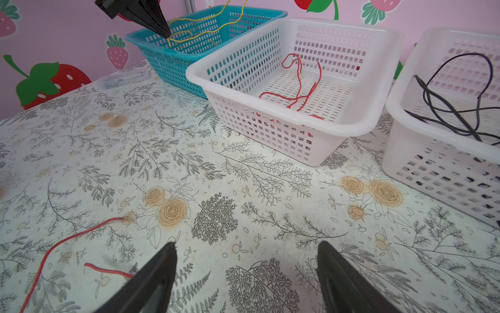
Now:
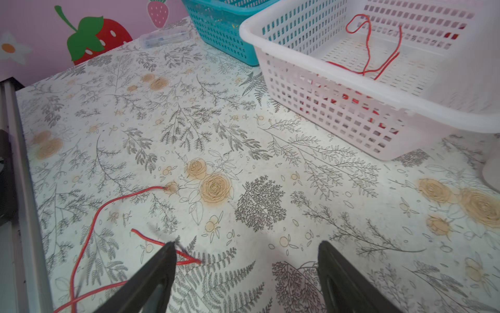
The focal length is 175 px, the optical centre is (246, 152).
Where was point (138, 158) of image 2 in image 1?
[95, 194]
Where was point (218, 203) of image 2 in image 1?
[176, 224]
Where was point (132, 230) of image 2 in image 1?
[87, 265]
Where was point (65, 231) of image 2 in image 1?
[7, 283]
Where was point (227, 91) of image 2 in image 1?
[184, 122]
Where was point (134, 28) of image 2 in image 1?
[92, 71]
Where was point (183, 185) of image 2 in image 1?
[141, 213]
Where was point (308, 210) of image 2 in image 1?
[256, 217]
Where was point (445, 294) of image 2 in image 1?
[362, 264]
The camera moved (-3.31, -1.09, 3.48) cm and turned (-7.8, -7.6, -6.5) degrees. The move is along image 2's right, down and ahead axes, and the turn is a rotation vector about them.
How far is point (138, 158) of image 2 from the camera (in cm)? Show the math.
Same point in image 1: (95, 194)
Lens distortion: small
With the camera's turn undone = (95, 194) rotated by (7.8, 7.6, 6.5) degrees = (131, 153)
Shift in x = 131 - 138 = -7 px, too small to triangulate
Depth by eye ~ 25.6 cm
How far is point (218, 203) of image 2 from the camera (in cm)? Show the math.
Same point in image 1: (176, 224)
Lens distortion: small
With the camera's turn undone = (176, 224) rotated by (7.8, 7.6, 6.5) degrees = (198, 189)
Shift in x = 198 - 218 = -20 px
Pixels from centre = 198 - 246 = -48 px
Depth = (focal length * move right - pixels from centre * move ahead) / shift = (175 * (-3.31) - (-48) * 3.48) / (-20) = (-579.25 - (-167.04)) / (-20) = -412.21 / (-20) = 20.6 cm
